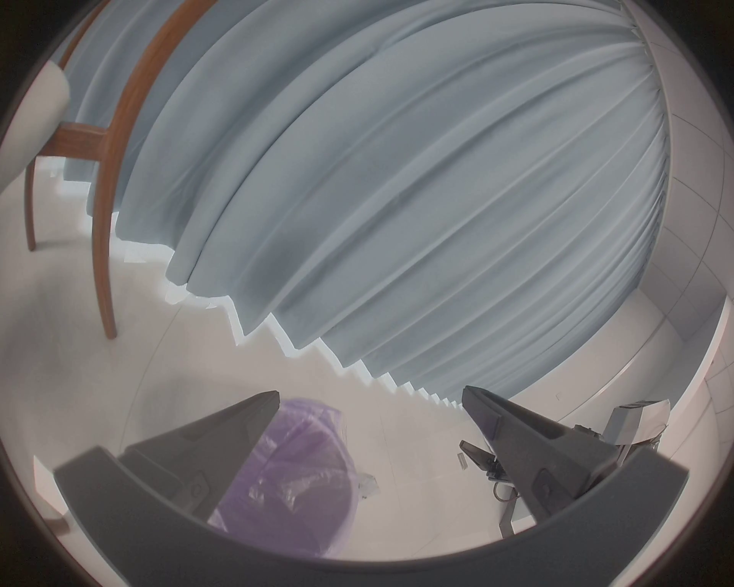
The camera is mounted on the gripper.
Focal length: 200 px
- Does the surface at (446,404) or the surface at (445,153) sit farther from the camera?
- The surface at (446,404), I'd say.
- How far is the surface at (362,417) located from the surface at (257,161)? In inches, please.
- It comes to 32.4 in.
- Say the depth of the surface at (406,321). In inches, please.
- 25.1 in or so.
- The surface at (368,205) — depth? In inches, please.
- It's about 14.0 in away.
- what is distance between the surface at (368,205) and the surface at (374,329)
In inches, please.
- Somewhere around 17.1 in.
